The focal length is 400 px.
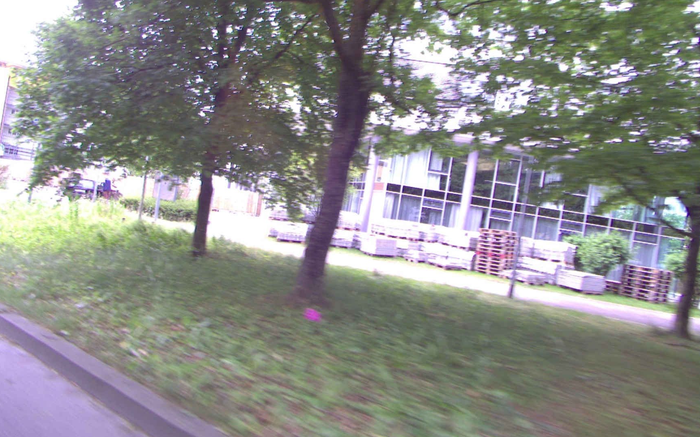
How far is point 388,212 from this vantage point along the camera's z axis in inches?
905

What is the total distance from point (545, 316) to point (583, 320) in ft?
4.55

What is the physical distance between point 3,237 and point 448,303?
25.8 ft

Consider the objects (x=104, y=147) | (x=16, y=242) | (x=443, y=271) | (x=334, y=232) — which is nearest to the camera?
(x=334, y=232)

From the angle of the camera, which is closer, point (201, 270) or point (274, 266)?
point (201, 270)

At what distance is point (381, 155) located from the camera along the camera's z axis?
413 inches

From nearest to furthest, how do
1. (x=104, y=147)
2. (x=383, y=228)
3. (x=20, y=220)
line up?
(x=104, y=147)
(x=20, y=220)
(x=383, y=228)

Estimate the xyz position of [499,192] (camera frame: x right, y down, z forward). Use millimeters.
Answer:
(10785, -1782, 28479)

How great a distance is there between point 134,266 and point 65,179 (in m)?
1.77

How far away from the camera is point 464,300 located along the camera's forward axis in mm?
8326

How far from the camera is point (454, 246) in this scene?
16835mm

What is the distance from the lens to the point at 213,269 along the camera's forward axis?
7546 millimetres

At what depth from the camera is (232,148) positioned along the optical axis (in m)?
6.05

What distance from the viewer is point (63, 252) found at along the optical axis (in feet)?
23.2

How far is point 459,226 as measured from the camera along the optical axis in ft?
70.1

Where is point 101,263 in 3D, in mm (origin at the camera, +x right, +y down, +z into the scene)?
(-4062, 715, 6701)

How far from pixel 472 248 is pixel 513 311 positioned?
8.23m

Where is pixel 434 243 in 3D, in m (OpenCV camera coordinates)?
(3.94, 1.13, 18.50)

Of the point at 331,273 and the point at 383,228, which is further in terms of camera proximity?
the point at 383,228

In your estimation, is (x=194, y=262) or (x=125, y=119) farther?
(x=194, y=262)

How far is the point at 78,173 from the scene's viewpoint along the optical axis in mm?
5414

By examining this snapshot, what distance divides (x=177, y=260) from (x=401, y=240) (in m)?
11.3

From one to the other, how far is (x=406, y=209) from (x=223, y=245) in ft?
47.6
